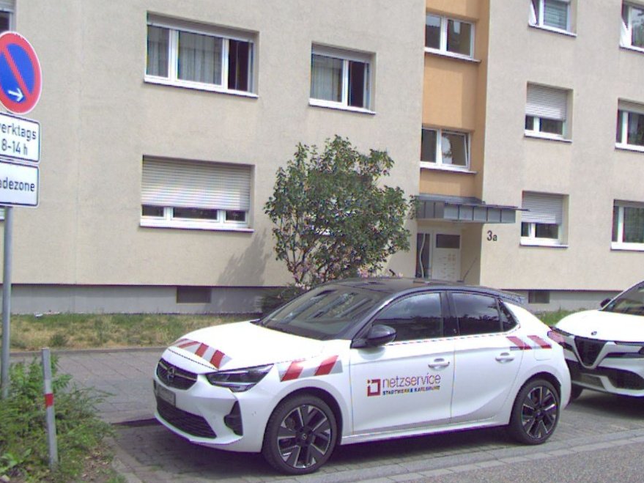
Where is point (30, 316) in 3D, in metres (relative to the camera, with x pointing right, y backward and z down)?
(-4.94, -11.87, 1.23)

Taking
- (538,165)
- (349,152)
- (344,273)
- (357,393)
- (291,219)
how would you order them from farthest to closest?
1. (538,165)
2. (291,219)
3. (349,152)
4. (344,273)
5. (357,393)

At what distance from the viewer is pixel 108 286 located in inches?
555

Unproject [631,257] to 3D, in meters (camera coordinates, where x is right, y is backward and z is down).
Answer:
(9.04, -21.85, 0.46)

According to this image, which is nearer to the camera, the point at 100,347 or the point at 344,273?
the point at 100,347

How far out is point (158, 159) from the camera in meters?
14.7

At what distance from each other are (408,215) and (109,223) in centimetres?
728

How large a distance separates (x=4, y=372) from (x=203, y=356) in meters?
4.04

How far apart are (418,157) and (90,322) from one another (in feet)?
31.9

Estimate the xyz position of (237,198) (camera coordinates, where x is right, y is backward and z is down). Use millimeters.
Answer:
(-1869, -15620, -894)

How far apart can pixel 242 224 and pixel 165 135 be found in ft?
7.97

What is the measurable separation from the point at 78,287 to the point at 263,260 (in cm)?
400

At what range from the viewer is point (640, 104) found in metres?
22.3

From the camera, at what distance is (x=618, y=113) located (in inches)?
859

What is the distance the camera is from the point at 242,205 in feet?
51.2

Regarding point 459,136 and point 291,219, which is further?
point 459,136

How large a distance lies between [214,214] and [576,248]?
10838 mm

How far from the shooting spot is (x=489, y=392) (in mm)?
6484

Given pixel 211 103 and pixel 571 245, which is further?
pixel 571 245

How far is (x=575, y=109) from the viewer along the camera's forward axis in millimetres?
20556

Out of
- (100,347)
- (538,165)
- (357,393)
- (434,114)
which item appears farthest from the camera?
(538,165)

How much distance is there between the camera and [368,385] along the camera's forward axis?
19.0 feet

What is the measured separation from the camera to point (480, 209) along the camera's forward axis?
1733 cm
